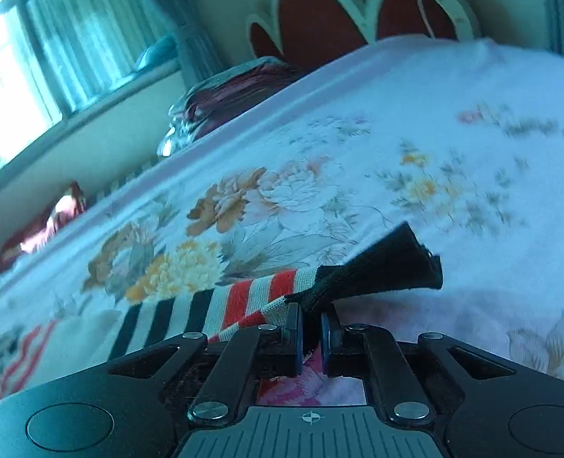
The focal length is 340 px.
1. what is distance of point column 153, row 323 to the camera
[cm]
It's 25.9 centimetres away.
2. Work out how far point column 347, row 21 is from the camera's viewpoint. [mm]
1002 millimetres.
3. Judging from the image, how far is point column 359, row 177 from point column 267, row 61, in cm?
approx 94.0 centimetres
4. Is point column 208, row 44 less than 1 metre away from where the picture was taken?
No.
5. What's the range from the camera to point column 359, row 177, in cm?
Approximately 30.1 centimetres.
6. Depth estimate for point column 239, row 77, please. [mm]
It's about 1040 millimetres away.
